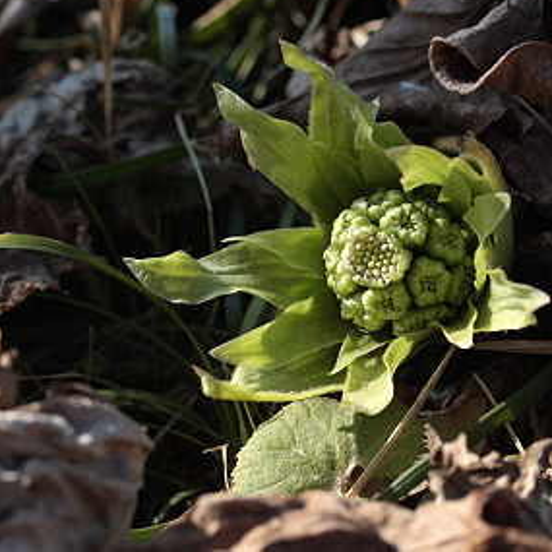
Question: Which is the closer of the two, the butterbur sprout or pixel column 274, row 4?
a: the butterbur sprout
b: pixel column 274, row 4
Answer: a: the butterbur sprout

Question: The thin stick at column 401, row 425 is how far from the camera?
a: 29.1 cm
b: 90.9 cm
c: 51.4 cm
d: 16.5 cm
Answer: a: 29.1 cm

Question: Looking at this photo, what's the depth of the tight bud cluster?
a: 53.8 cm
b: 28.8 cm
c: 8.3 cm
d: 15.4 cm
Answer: b: 28.8 cm

